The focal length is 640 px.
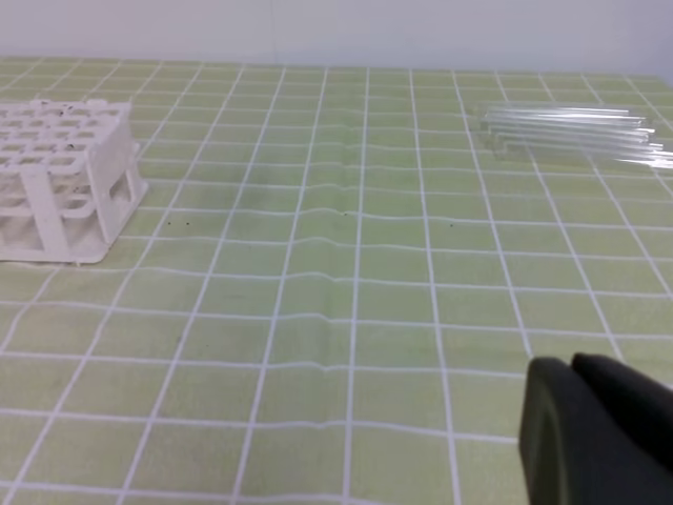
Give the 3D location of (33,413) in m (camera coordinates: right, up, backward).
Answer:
(-0.136, -0.066, -0.300)

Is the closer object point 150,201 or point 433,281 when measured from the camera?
point 433,281

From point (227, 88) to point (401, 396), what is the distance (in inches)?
18.10

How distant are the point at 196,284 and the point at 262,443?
13.0 cm

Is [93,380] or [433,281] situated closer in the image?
[93,380]

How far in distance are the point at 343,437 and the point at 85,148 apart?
236 millimetres

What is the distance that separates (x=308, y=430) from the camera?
29.4 centimetres

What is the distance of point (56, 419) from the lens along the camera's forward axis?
29.8 cm

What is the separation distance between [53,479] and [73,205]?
184 mm

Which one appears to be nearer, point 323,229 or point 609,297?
point 609,297

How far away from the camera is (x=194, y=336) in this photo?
0.35 m

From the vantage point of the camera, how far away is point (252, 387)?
12.43 inches

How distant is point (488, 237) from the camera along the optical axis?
17.11 inches

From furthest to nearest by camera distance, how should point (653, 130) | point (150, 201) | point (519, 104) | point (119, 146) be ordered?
point (519, 104) → point (653, 130) → point (150, 201) → point (119, 146)

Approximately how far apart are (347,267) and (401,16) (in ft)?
1.40

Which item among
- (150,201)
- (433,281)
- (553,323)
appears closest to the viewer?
(553,323)

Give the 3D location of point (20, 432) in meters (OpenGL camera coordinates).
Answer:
(-0.137, -0.073, -0.291)

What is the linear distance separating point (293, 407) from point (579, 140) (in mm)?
402

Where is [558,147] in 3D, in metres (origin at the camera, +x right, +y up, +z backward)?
(0.203, 0.107, -0.557)

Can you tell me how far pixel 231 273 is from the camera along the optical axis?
39.6 cm

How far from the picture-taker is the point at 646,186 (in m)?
0.50

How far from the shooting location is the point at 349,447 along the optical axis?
0.937 ft

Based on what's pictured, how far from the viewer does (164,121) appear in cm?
59.7
